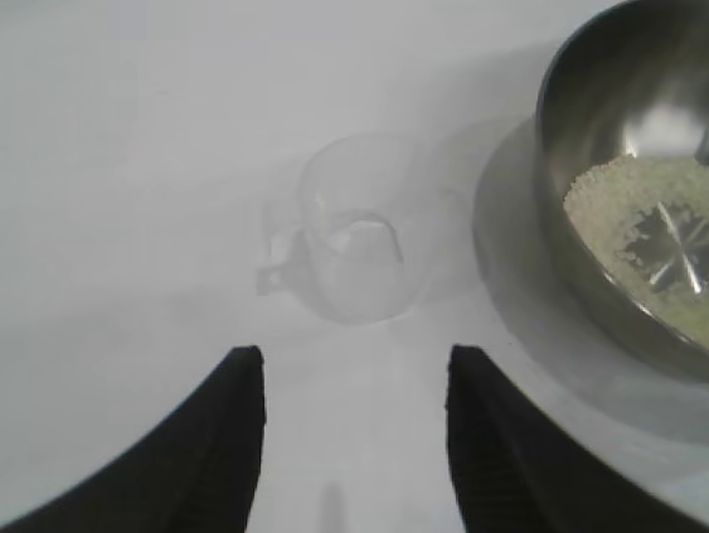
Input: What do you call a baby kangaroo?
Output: A joey
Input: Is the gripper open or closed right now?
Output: It's open.
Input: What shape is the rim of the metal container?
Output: Its rim is round, though part of it is cut off by the edge of the photo.
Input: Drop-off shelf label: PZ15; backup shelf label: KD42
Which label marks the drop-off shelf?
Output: The drop-off shelf is labelled PZ15.
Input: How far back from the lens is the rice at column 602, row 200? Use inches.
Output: 14.6 inches.
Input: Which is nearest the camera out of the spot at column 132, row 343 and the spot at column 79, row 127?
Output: The spot at column 132, row 343.
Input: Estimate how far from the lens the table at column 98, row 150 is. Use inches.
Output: 14.8 inches.
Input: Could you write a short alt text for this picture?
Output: A robot gripper reaches over a white surface toward a clear cup, with a metal container of pale grains nearby.
